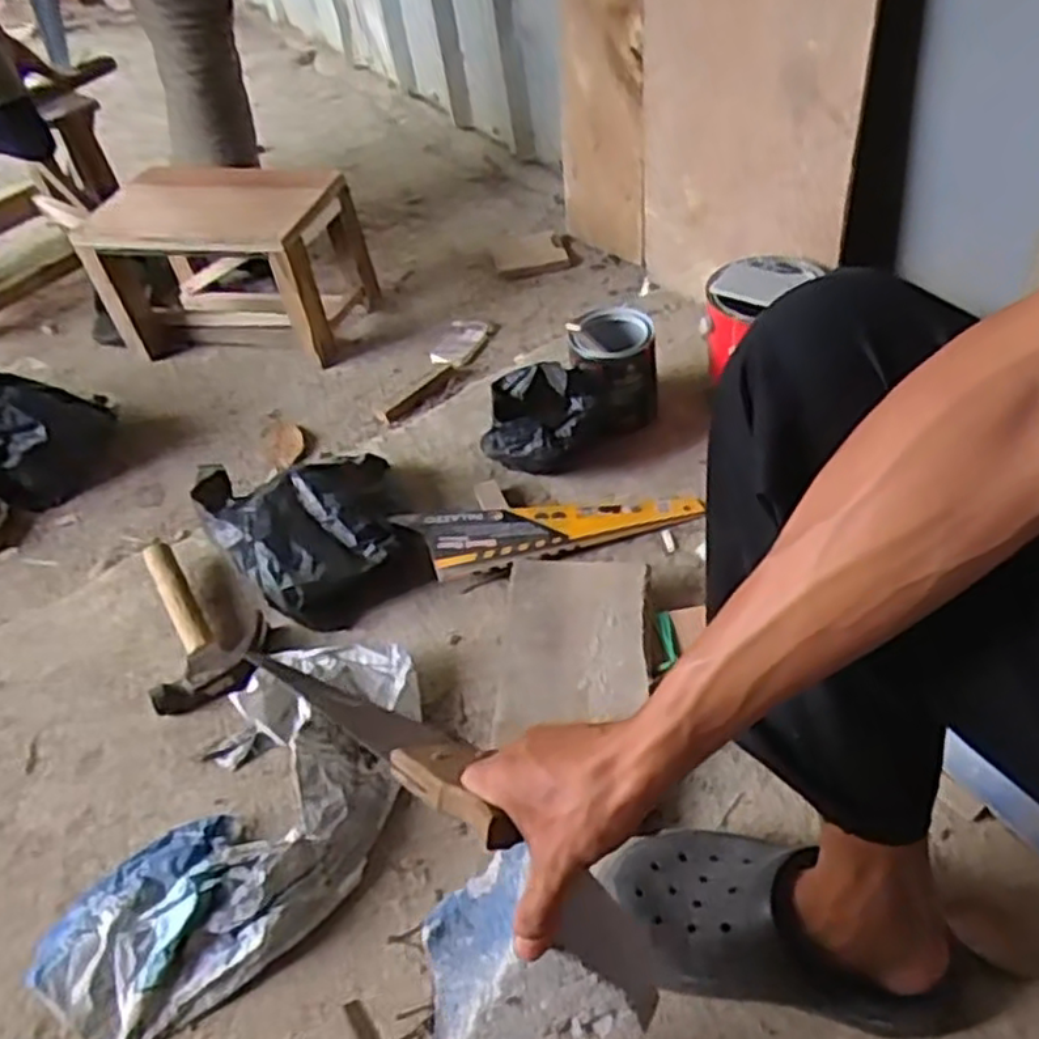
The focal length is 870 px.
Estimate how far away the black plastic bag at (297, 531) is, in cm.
96.9
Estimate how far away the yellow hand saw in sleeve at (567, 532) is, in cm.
99.7
